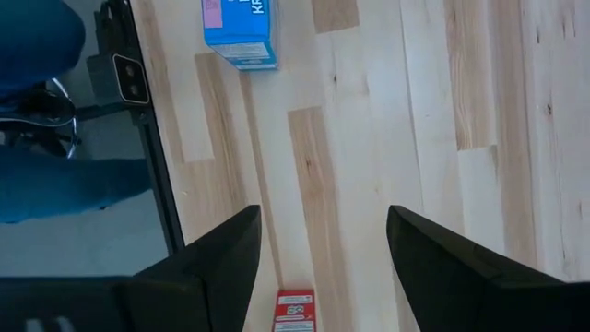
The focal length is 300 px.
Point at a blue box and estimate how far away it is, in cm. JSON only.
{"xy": [238, 19], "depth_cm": 19.5}
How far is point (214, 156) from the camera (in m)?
0.329
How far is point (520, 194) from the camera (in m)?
0.330
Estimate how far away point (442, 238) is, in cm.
7.7
